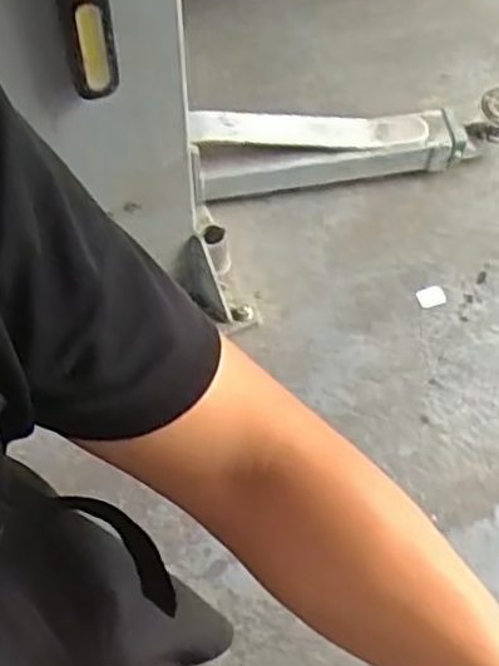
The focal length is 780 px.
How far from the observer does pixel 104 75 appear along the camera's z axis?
3.594ft

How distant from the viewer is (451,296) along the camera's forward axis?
1.693 meters

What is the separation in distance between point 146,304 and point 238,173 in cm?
143.6

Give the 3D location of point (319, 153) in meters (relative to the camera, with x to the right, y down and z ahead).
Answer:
(0.146, -0.364, 1.688)

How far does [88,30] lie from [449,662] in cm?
92.3

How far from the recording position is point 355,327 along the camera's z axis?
1612 mm

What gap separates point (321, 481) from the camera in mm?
328

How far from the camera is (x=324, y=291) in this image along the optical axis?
169.6cm

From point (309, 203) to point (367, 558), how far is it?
1479mm

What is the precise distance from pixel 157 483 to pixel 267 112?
1423 mm

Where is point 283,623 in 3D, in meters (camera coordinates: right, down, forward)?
(0.061, 0.517, 1.321)

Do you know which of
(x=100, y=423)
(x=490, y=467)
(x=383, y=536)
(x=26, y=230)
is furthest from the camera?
(x=490, y=467)

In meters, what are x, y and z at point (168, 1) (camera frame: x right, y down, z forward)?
(-0.101, -0.411, 1.064)

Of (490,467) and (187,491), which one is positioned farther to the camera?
(490,467)

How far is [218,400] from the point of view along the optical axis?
32.5cm

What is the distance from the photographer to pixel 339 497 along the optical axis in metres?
0.328

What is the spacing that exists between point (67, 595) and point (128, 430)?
5.33 inches

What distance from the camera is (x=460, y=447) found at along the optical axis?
1520 millimetres

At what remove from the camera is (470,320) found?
1.674 meters

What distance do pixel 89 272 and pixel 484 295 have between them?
1527 mm

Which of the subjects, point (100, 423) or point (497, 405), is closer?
point (100, 423)

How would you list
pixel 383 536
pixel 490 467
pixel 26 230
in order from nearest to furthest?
pixel 26 230 < pixel 383 536 < pixel 490 467
